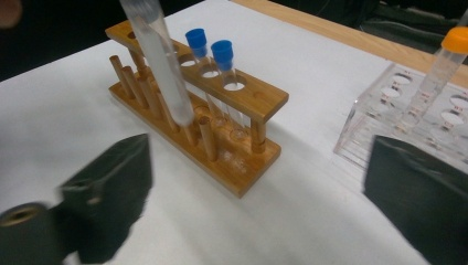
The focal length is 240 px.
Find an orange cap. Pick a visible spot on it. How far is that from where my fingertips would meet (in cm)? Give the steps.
Where the fingertips would meet: at (252, 146), depth ≈ 11.2 cm
Orange cap: at (455, 40), depth ≈ 17.5 cm
Ahead = object depth - fingertip depth = 17.5 - 11.2 = 6.3 cm
Right of the fingertips ≈ 15.4 cm
Down from the fingertips ≈ -7.4 cm
Distance = sqrt(ahead^2 + right^2 + down^2) = sqrt(6.3^2 + 15.4^2 + (-7.4)^2) = 18.2 cm
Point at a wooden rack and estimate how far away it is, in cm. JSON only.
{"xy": [234, 159], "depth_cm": 24.1}
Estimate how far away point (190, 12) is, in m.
0.514
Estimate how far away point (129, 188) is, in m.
0.073
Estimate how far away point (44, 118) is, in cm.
32.1
